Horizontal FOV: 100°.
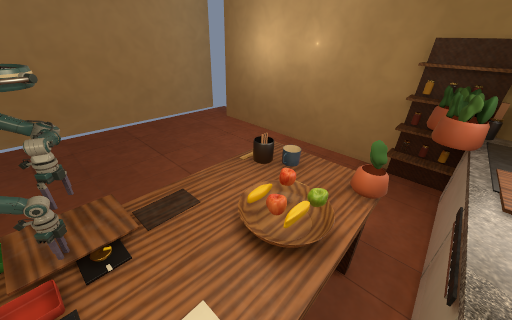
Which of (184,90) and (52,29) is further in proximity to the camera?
(184,90)

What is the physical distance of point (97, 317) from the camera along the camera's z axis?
711 millimetres

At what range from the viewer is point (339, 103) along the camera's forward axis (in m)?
3.674

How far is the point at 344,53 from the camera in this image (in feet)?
11.060

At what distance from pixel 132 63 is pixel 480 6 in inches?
215.54

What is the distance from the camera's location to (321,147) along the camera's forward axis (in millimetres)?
4171

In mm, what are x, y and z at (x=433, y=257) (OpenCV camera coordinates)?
(1387, 762, 1702)

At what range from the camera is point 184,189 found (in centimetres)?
132.6

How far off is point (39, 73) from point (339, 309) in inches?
208.76

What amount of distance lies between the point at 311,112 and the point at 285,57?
1.134m

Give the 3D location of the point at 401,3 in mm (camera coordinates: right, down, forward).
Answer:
(1834, -1973, 2746)

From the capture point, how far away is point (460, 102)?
203.2cm

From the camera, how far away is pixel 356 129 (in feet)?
11.901

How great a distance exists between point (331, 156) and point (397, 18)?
6.908 feet

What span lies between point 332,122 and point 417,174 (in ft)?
4.904

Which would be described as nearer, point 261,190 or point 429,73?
point 261,190

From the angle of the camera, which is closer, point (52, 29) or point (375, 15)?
point (375, 15)

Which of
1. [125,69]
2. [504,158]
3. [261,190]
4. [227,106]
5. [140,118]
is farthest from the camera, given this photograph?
[227,106]

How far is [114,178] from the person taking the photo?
2989mm

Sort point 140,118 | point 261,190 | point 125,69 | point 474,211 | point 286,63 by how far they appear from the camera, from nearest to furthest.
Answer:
point 261,190, point 474,211, point 286,63, point 125,69, point 140,118

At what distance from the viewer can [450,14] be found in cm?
249.8

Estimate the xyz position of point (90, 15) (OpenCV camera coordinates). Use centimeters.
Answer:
(-290.9, -254.0, 382.9)

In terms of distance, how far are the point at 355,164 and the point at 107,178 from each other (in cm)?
374.4
